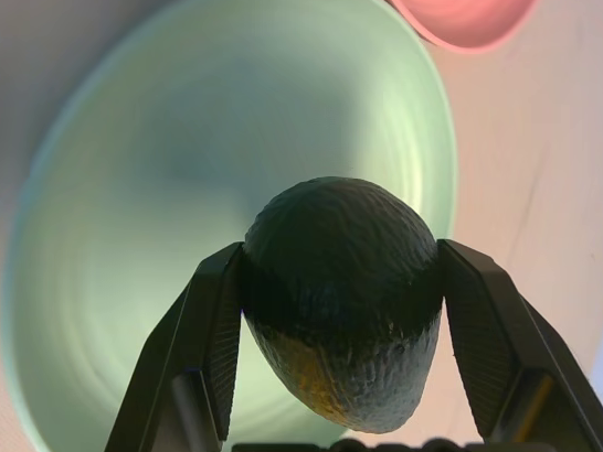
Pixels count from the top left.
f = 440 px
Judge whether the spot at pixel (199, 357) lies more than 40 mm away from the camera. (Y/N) Y
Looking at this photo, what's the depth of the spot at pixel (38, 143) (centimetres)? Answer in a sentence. The camera is separated from the spot at pixel (38, 143) by 11.8 cm.
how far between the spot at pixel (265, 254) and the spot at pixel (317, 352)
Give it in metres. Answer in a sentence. The segment joining the spot at pixel (265, 254) and the spot at pixel (317, 352) has a length of 0.027 m.
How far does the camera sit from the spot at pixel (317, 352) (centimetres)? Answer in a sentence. Seen from the camera, the spot at pixel (317, 352) lies at a depth of 10.0 cm.
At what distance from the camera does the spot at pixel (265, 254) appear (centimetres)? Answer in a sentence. The distance between the lens and the spot at pixel (265, 254) is 10.8 cm.
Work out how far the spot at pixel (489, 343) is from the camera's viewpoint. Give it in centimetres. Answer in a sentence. Along the camera's viewing axis, the spot at pixel (489, 343) is 8.8 cm out.
